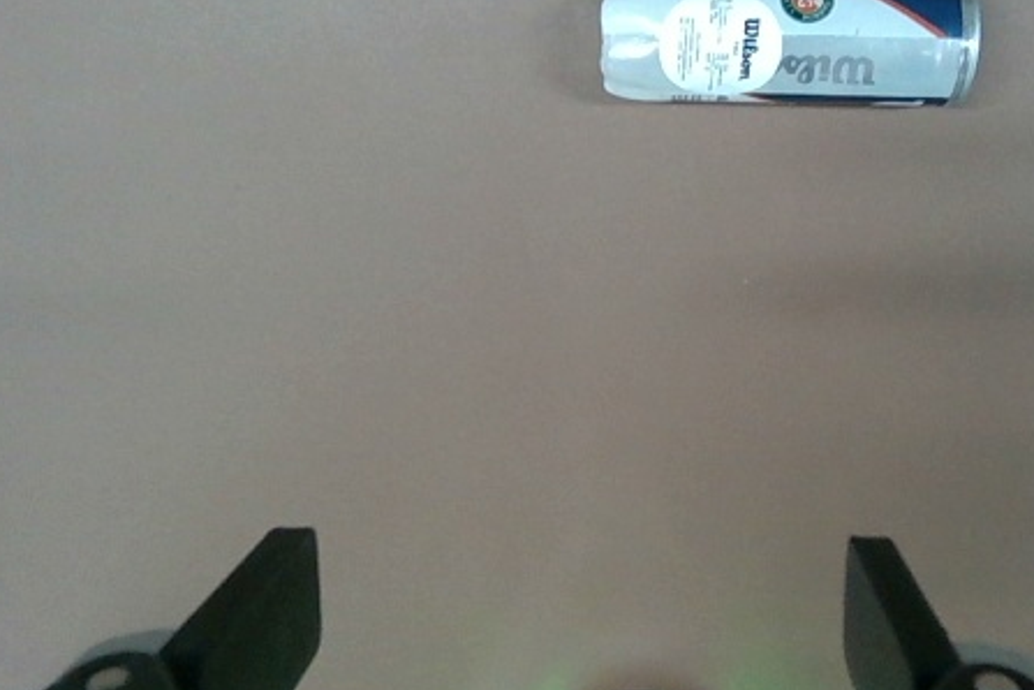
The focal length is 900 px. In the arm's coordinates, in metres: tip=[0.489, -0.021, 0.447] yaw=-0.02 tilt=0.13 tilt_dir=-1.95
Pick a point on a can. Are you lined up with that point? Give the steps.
Can: at (688, 40)
Going straight down, the gripper lands at: (657, 198)
Error right in the picture ≈ 0.022 m
Error up in the picture ≈ 0.102 m
Picture right, in the arm's axes = (cos(yaw), sin(yaw)) = (cos(-0.02), sin(-0.02)) = (1.000, -0.020)
Picture up, in the arm's axes = (-sin(yaw), cos(yaw)) = (0.020, 1.000)
Move = error right × picture right + error up × picture up = 0.022 × (1.000, -0.020) + 0.102 × (0.020, 1.000) = (0.024, 0.102) m
Target = tip + move = (0.489, -0.021) + (0.024, 0.102) = (0.513, 0.081) m
Length of the move = √(0.024² + 0.102²) = 0.105 m
Lined up (within 0.02 m)? 0.105 ≥ 0.02, so no
